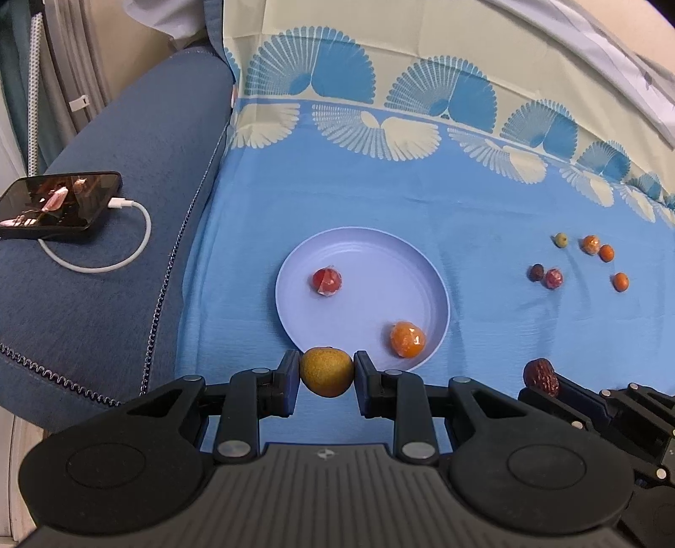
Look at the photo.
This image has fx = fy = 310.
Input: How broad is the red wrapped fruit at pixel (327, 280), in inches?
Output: about 1.3 in
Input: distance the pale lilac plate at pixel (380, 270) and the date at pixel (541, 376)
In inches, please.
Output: about 10.0 in
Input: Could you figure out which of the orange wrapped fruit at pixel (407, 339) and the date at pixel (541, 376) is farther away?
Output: the orange wrapped fruit
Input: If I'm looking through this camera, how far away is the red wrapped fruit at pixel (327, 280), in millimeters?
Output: about 352 mm
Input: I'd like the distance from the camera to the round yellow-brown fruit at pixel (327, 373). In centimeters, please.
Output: about 13.3 cm
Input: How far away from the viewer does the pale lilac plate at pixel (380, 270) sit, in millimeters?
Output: about 389 mm
